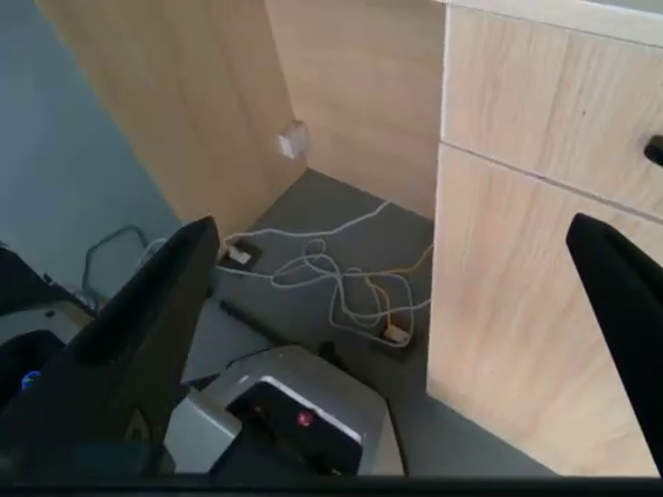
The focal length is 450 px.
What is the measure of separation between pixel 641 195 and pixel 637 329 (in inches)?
11.89

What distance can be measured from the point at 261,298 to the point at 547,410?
85.6 cm

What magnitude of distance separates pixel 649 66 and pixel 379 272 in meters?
1.070

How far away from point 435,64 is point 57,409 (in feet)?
3.335

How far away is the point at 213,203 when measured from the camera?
51.45 inches

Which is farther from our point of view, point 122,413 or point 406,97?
point 406,97

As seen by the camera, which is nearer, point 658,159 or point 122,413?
point 122,413

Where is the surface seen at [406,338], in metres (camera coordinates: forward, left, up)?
(1.198, -0.200, -0.241)

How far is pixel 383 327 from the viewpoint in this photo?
1.233m

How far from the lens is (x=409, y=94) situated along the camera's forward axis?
3.510 ft

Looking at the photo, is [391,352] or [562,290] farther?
[391,352]

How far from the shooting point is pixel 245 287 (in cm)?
141.2

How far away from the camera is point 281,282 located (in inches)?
54.63

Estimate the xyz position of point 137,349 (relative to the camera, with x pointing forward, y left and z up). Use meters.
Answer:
(0.080, 0.033, -0.017)

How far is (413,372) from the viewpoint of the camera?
115.7 cm

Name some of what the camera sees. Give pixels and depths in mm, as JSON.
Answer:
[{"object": "drawer fronts", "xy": [586, 152], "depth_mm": 333}]

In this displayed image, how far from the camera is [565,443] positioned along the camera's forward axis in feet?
2.732

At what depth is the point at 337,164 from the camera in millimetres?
1490
